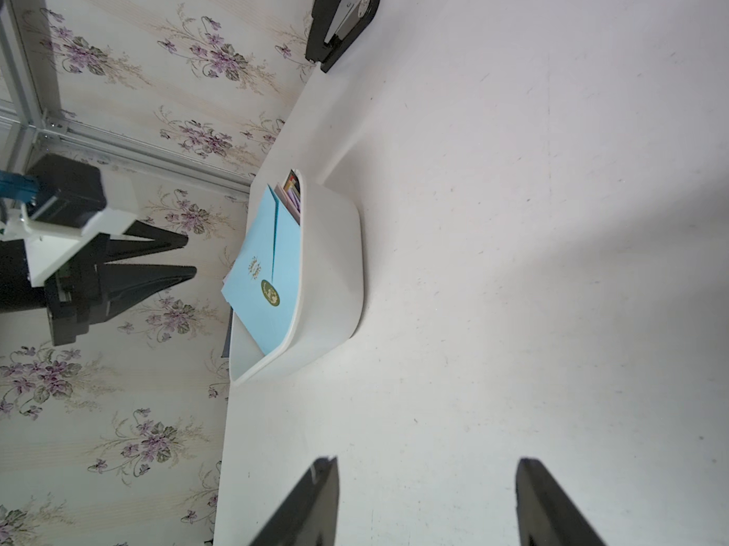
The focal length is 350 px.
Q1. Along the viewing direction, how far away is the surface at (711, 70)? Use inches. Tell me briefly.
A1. I'd say 4.6 inches.

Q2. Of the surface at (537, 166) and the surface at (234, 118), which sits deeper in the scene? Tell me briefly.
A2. The surface at (234, 118) lies farther out.

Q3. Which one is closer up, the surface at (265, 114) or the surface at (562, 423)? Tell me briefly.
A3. The surface at (562, 423), by the look of it.

